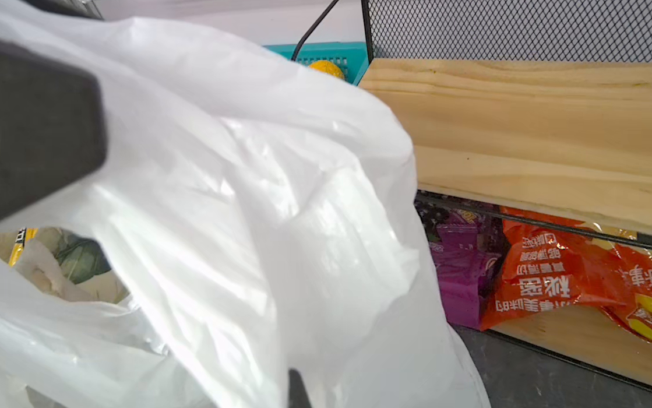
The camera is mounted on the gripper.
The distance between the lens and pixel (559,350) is 36.3cm.
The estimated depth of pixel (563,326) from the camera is 36.6cm.
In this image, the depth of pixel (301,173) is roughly 9.8cm.
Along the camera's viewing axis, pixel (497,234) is 37.4cm out.
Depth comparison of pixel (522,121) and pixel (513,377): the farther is pixel (513,377).
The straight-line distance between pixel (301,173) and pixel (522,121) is 26.5cm.
